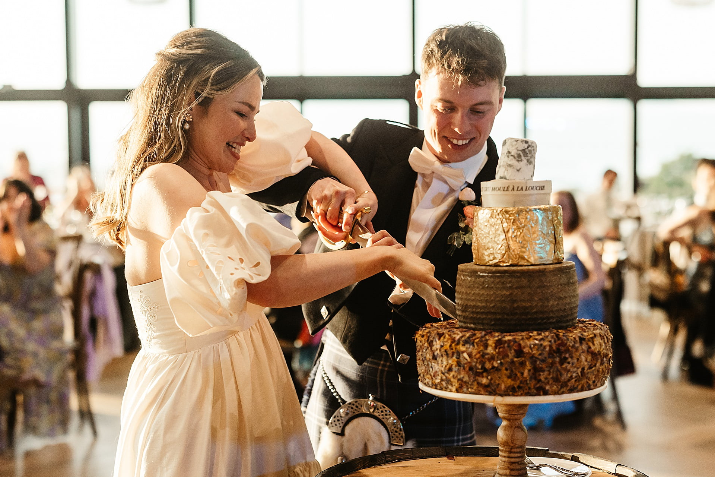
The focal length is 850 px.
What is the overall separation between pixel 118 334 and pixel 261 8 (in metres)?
5.55

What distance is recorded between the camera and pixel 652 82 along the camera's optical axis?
9981 mm

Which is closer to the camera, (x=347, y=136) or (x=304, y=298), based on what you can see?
(x=304, y=298)

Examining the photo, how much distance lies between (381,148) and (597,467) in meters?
0.85

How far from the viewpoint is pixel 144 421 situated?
1568mm

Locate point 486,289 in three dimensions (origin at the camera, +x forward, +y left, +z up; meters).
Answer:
(1.26, -0.19, -0.08)

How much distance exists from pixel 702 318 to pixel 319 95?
5510mm

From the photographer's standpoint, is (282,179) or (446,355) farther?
(282,179)

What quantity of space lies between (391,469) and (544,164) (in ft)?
29.1

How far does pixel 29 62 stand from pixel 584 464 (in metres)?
10.1

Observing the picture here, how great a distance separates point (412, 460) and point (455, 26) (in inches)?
33.7

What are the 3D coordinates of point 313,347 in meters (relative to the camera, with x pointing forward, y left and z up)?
(4.95, 0.25, -0.63)

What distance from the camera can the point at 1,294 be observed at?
5.07 m

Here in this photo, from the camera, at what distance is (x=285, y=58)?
10164 mm

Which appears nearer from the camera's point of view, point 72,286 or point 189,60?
point 189,60

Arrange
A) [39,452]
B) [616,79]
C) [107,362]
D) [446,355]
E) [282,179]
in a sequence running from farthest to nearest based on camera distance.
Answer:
1. [616,79]
2. [107,362]
3. [39,452]
4. [282,179]
5. [446,355]

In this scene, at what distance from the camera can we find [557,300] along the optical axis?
1263mm

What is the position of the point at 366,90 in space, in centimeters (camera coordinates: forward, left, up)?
(1007, -11, 173)

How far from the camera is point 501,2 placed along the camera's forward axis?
1016cm

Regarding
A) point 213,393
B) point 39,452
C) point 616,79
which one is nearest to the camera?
point 213,393

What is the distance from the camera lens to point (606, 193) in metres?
9.43

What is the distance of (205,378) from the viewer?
5.13ft

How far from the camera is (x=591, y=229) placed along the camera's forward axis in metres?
9.03
